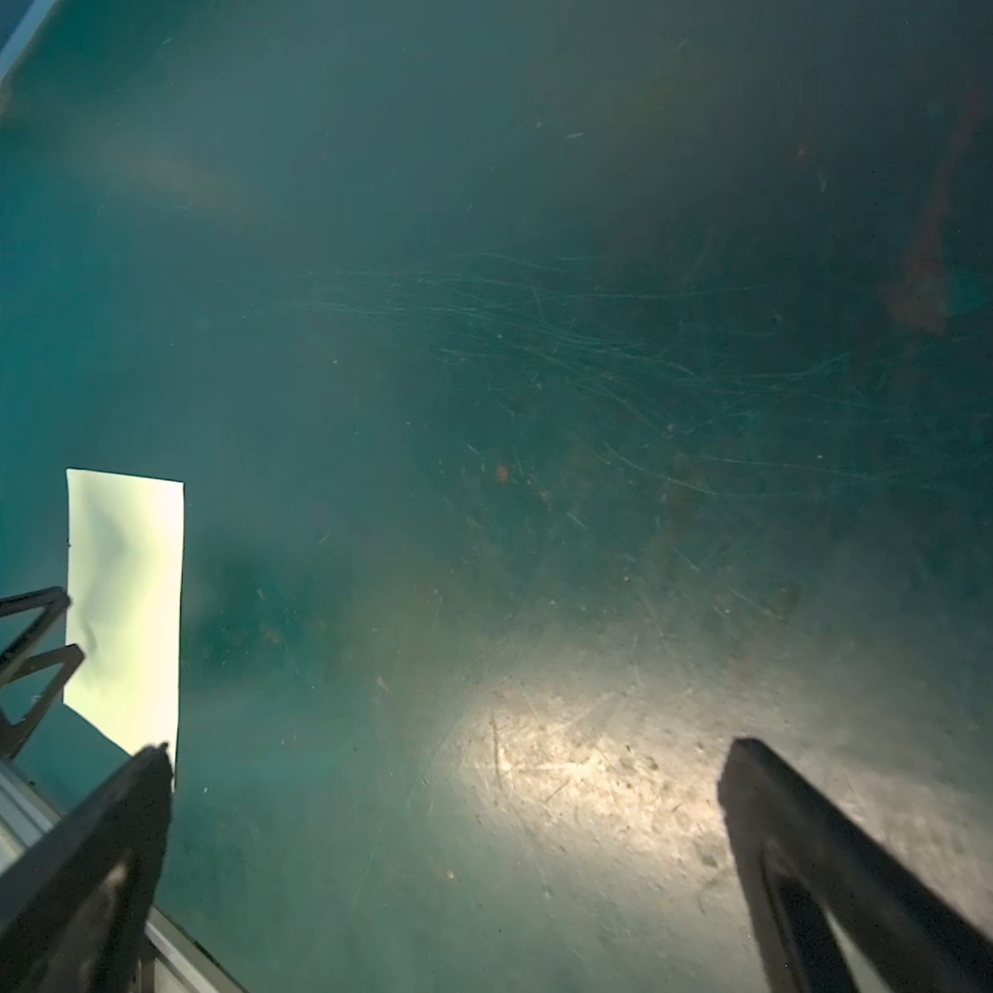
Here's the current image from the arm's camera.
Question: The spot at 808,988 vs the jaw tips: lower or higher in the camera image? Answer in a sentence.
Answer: In the camera image, the spot at 808,988 appears lower than the jaw tips.

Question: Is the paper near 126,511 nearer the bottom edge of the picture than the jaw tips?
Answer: No.

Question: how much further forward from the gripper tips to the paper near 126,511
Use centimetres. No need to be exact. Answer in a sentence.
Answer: The forward offset of the paper near 126,511 from the gripper's fingertips along the gripper's pointing direction is 31 centimeters.

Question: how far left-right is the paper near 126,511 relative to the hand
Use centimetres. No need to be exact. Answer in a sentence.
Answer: Lining my fingers up with the paper near 126,511 takes a sideways move of 23 centimeters left.

